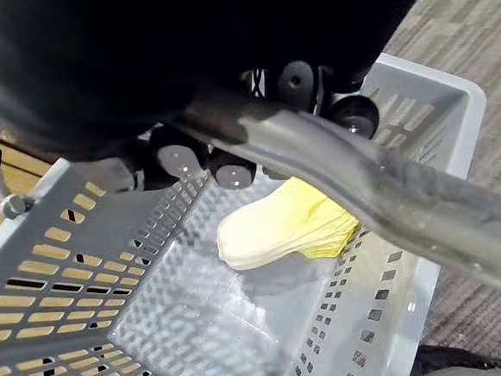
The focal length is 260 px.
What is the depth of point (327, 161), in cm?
7.2
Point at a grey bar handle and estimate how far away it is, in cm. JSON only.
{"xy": [443, 218], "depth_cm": 6.6}
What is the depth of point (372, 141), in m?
0.073
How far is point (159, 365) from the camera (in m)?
0.325
